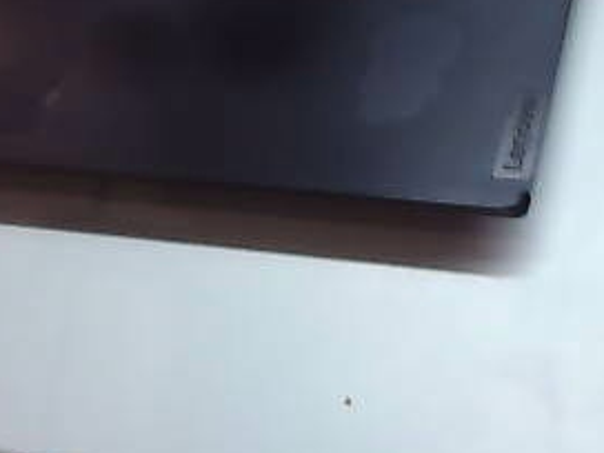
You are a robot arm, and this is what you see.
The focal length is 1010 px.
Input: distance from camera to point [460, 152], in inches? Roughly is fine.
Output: about 11 inches
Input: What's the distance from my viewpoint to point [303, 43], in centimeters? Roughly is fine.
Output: about 32 centimeters
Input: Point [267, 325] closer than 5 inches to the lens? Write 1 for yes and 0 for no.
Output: 0
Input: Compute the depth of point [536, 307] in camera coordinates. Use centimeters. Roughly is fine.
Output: about 27 centimeters
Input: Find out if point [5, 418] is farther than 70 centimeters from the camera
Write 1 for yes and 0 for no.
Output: 0
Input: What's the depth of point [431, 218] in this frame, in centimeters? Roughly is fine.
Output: about 30 centimeters
